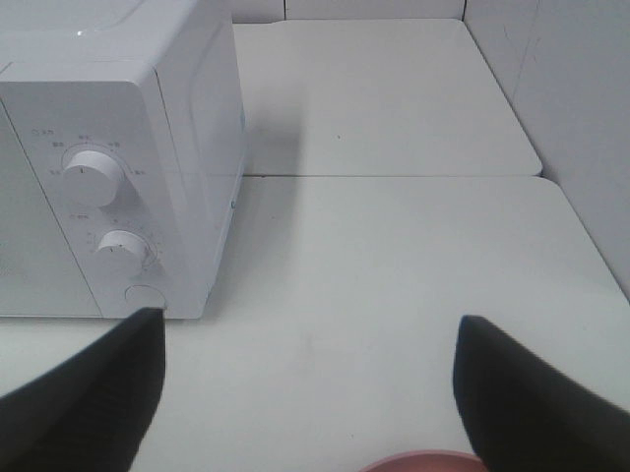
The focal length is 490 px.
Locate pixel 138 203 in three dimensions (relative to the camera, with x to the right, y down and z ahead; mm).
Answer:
(-129, -10, 361)

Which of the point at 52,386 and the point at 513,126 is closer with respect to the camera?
the point at 52,386

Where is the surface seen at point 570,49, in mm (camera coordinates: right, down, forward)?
(301, -197, 584)

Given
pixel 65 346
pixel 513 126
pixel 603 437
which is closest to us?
pixel 603 437

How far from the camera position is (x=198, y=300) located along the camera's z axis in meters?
0.435

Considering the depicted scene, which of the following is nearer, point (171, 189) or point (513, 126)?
point (171, 189)

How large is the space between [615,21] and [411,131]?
272mm

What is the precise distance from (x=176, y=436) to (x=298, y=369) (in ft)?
0.354

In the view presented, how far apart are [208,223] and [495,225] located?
0.315 metres

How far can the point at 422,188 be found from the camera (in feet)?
1.984

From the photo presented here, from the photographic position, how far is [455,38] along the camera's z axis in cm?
94.0

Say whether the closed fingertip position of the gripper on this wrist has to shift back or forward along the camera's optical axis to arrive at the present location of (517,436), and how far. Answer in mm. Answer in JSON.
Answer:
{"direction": "back", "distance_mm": 27}

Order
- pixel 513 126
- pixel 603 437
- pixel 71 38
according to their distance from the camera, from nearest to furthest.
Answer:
1. pixel 603 437
2. pixel 71 38
3. pixel 513 126

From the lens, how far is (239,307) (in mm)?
474

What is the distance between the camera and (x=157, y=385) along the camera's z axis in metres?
0.113

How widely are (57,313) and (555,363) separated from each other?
439 mm

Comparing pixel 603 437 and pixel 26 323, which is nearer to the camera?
pixel 603 437

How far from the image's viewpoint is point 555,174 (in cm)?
62.0

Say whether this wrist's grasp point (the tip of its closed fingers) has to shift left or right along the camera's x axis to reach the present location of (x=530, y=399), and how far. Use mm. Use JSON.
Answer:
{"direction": "right", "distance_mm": 38}

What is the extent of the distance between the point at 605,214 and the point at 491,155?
6.68 inches

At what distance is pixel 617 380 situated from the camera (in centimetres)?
40.8

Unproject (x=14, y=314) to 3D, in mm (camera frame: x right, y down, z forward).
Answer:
(-273, 88, 452)

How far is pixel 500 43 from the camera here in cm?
79.5

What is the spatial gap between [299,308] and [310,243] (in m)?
0.089

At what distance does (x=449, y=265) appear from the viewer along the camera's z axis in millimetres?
509

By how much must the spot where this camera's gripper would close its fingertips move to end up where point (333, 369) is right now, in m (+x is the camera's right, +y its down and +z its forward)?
(0.016, 0.099, 0.300)

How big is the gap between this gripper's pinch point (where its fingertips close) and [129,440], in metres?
0.045
